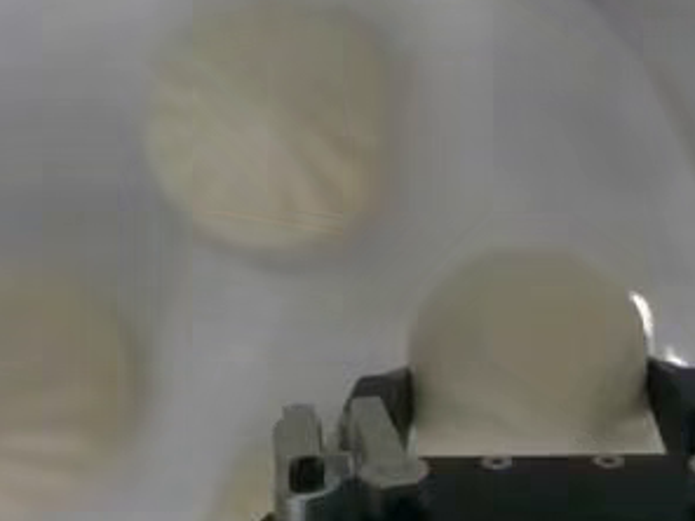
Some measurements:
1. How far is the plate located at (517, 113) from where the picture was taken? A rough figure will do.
Its depth is about 0.27 metres.
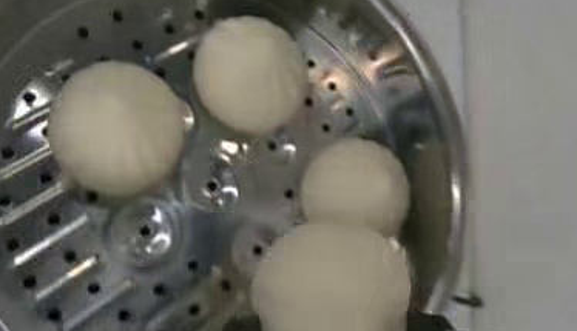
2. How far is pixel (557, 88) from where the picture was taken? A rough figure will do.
Its depth is about 0.49 metres.
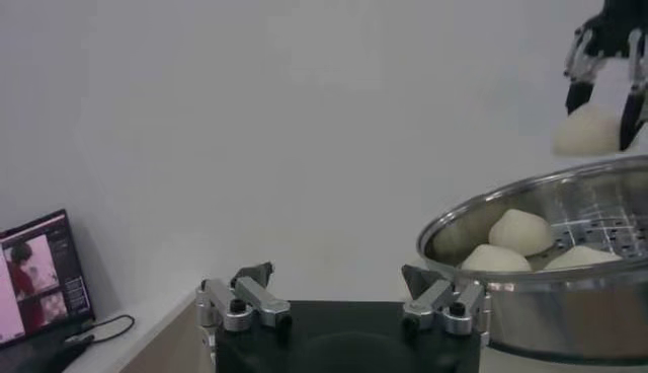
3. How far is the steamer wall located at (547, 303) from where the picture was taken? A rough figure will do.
Its depth is about 0.25 metres.
